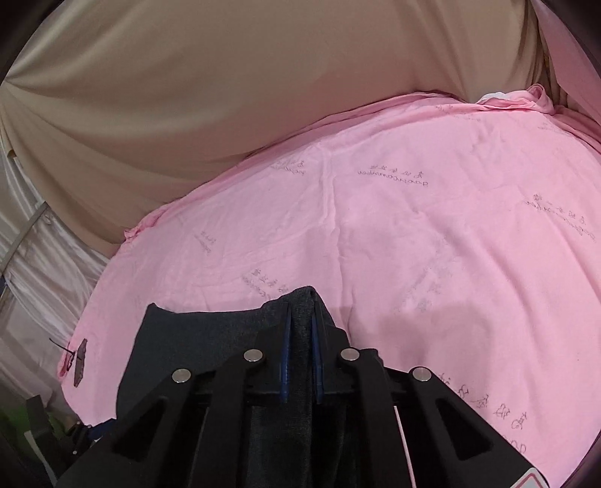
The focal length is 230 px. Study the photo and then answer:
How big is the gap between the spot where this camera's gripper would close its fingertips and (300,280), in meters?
0.084

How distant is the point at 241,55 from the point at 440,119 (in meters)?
0.341

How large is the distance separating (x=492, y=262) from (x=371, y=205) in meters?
0.140

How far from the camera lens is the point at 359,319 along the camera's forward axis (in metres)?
0.163

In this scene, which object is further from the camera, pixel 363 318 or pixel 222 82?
pixel 222 82

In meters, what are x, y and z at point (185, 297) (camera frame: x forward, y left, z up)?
(0.272, 0.151, -0.061)

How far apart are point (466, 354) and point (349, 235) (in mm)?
153

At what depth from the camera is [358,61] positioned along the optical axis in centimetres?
28.3

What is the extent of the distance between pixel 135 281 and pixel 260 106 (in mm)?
417

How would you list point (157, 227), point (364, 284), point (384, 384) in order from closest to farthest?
point (384, 384) → point (364, 284) → point (157, 227)

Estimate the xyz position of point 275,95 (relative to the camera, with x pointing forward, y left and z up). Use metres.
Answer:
(0.330, 0.045, 0.262)

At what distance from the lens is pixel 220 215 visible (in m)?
0.392

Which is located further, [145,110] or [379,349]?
[145,110]

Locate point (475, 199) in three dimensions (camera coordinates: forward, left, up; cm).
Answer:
(18.1, -17.4, 5.1)

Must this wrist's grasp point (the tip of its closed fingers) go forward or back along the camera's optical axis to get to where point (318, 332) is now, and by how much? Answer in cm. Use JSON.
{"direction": "back", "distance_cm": 3.5}

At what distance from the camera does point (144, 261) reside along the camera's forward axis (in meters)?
0.434

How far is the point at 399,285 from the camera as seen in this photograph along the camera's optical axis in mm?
167

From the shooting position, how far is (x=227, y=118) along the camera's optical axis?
0.352 m

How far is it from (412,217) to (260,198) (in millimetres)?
242

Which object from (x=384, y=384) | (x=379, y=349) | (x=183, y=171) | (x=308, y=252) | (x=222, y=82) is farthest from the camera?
(x=183, y=171)

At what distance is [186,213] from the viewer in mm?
490

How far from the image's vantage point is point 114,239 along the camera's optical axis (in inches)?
23.47

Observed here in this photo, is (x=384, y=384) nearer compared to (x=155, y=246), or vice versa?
(x=384, y=384)

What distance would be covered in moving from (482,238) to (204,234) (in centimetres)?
38.7

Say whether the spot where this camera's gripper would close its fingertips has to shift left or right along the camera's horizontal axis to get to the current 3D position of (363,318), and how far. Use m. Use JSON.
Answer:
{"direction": "right", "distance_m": 0.044}

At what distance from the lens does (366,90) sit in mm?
341

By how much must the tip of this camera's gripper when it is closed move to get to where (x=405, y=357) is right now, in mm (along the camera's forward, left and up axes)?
(2, -67, -34)
